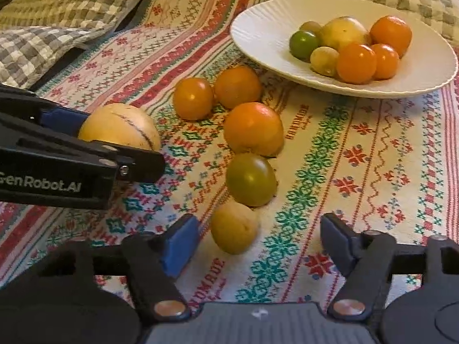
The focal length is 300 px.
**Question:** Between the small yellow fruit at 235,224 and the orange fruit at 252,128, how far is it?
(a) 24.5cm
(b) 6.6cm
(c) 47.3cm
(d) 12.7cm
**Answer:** (b) 6.6cm

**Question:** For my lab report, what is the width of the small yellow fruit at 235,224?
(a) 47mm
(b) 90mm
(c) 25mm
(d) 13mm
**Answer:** (c) 25mm

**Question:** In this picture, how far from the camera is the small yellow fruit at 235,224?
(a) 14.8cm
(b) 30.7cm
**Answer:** (a) 14.8cm

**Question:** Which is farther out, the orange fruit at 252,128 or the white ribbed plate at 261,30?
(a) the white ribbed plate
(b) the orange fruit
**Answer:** (a) the white ribbed plate

